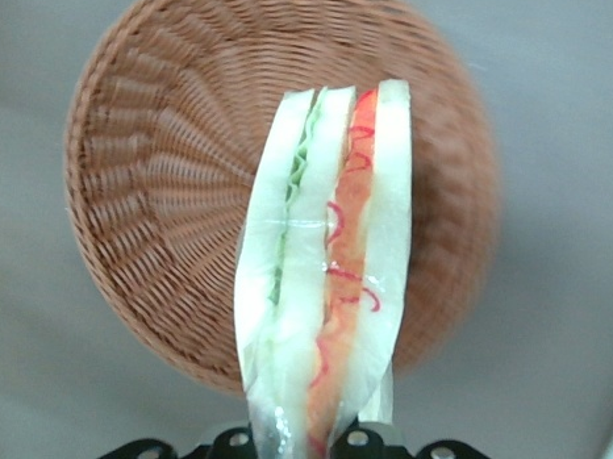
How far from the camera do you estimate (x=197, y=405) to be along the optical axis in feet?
1.492

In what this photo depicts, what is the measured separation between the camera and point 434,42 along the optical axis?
287 mm

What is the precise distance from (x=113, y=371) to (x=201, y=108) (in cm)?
25.2

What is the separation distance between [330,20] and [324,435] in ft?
0.905

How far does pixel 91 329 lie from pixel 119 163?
165 millimetres

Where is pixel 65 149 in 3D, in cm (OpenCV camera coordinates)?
(-16.6, -5.5, 36.8)

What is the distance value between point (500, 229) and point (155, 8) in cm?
27.1

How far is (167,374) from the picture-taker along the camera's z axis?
0.456 metres

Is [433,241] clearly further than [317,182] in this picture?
Yes

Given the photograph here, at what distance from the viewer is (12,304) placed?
482mm

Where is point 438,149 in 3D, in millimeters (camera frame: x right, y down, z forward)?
(86, -52, 326)

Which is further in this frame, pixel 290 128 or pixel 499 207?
pixel 499 207

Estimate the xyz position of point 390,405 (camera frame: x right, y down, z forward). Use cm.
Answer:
(2.7, 5.8, 16.4)

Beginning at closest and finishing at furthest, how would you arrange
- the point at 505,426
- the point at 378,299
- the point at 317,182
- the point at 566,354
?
1. the point at 378,299
2. the point at 317,182
3. the point at 566,354
4. the point at 505,426

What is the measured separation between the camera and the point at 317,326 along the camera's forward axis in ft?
0.434

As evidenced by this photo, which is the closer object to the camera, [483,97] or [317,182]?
[317,182]

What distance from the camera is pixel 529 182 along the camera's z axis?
342mm

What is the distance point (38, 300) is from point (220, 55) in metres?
0.278

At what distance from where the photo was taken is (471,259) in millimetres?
305

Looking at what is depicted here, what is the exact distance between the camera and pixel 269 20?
1.132 ft

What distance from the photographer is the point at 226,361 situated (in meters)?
0.387

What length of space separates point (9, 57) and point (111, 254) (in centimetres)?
18.4

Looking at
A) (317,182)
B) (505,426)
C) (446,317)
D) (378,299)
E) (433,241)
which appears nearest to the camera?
(378,299)
